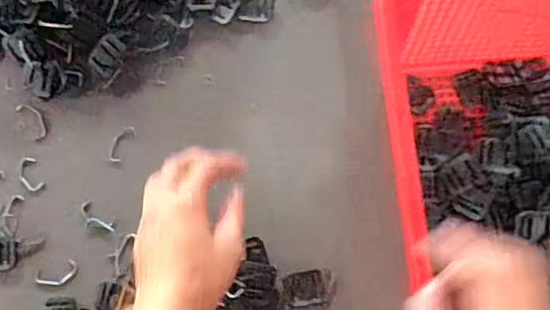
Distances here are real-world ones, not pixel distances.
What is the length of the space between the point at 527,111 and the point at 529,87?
0.025 m

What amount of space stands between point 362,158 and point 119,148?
0.225 m

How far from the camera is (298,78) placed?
540 mm

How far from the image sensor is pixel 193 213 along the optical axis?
0.368 meters

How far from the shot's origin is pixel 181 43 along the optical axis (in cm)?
54.8

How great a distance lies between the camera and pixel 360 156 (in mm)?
524

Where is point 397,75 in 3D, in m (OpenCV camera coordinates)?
(0.089, -0.057, 0.411)

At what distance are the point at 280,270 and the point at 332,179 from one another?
3.77 inches

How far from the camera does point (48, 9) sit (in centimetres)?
52.7

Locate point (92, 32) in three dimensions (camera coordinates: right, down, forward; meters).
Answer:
(-0.174, -0.116, 0.532)

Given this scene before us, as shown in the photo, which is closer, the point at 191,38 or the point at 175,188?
the point at 175,188

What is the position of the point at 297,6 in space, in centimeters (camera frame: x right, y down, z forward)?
(2.2, -14.6, 55.6)

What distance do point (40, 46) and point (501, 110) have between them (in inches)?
17.13

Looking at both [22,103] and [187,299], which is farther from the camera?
[22,103]

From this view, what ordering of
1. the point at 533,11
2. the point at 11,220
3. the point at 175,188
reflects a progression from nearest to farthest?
1. the point at 175,188
2. the point at 11,220
3. the point at 533,11

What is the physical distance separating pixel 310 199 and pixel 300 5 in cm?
19.3

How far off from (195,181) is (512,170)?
0.958 feet

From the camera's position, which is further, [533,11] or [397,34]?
[533,11]

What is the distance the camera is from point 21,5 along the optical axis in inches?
20.76

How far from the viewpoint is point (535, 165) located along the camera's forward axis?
50.3cm

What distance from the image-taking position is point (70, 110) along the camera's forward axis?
528mm

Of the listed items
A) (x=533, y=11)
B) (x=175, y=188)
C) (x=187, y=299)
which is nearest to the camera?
(x=187, y=299)

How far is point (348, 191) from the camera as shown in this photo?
517 millimetres
